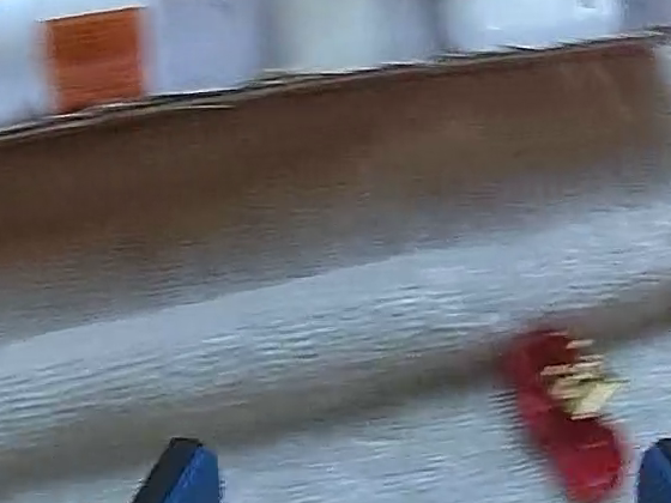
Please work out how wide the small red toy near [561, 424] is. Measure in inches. I'd put it at 0.9 inches.
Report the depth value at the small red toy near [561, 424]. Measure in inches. 6.5 inches.
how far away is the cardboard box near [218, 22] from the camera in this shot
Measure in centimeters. About 18.8 centimeters from the camera.
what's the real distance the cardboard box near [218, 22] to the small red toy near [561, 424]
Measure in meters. It's about 0.137 meters.
